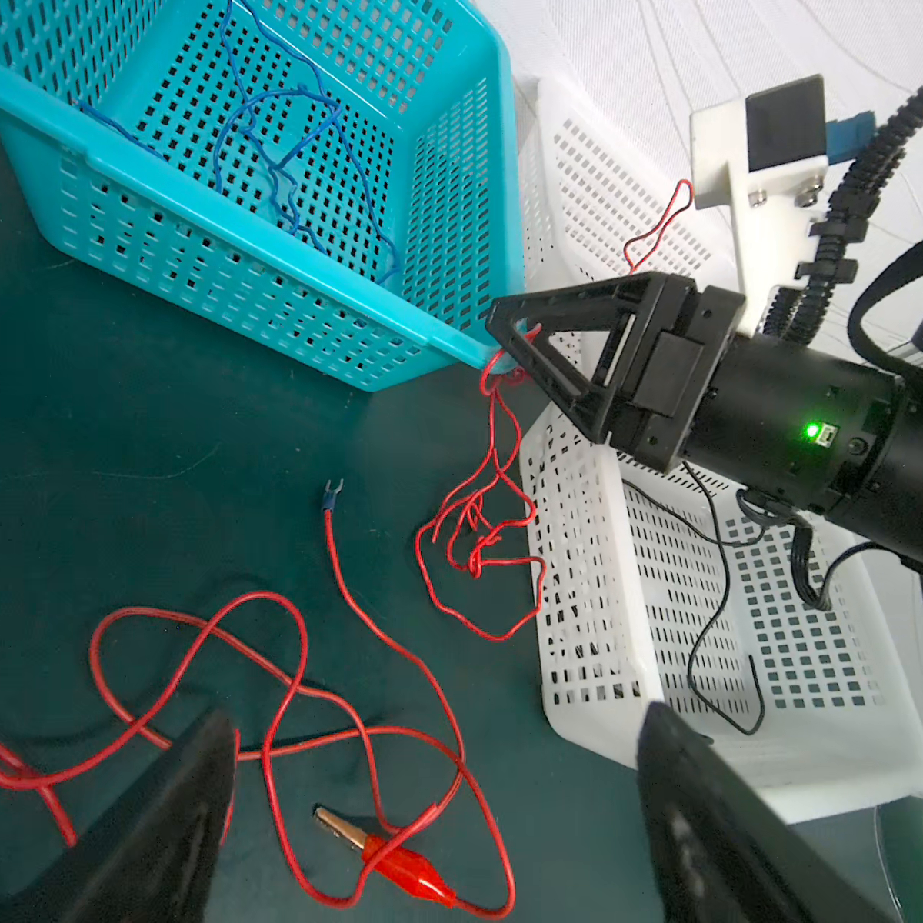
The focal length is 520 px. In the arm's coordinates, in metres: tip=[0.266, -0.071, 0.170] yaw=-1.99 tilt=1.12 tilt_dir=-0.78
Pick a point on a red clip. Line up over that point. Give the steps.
Red clip: at (408, 867)
Going straight down, the gripper lands at: (189, 765)
Gap right in the image ≈ 0.096 m
Gap up in the image ≈ -0.037 m
Image right, in the arm's axes = (cos(yaw), sin(yaw)) = (cos(-1.99), sin(-1.99)) = (-0.407, -0.913)
Image up, in the arm's axes = (-sin(yaw), cos(yaw)) = (0.913, -0.407)
Move = gap right × image right + gap up × image up = 0.096 × (-0.407, -0.913) + (-0.037) × (0.913, -0.407) = (-0.073, -0.073) m
Goal = tip + move = (0.266, -0.071) + (-0.073, -0.073) = (0.193, -0.144) m
Length of the move = √((-0.073)² + (-0.073)²) = 0.103 m
Already lined up (within 0.02 m)? 0.103 ≥ 0.02, so no
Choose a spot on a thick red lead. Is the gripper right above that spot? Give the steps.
Thick red lead: at (255, 597)
Going straight down, the gripper lands at: (189, 765)
Gap right in the image ≈ 0.012 m
Gap up in the image ≈ 0.063 m
Image right, in the arm's axes = (cos(yaw), sin(yaw)) = (cos(-1.99), sin(-1.99)) = (-0.407, -0.913)
Image up, in the arm's axes = (-sin(yaw), cos(yaw)) = (0.913, -0.407)
Move = gap right × image right + gap up × image up = 0.012 × (-0.407, -0.913) + 0.063 × (0.913, -0.407) = (0.053, -0.037) m
Goal = tip + move = (0.266, -0.071) + (0.053, -0.037) = (0.319, -0.108) m
Length of the move = √(0.053² + (-0.037)²) = 0.065 m
Lined up (within 0.02 m)? 0.065 ≥ 0.02, so no
